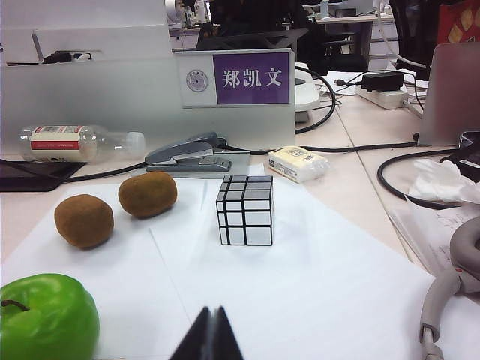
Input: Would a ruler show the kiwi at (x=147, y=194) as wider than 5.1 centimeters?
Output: Yes
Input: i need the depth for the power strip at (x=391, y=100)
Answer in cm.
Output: Around 77.4 centimeters.
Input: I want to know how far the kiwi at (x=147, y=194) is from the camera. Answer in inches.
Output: Looks like 16.4 inches.
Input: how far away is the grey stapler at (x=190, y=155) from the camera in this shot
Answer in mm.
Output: About 537 millimeters from the camera.
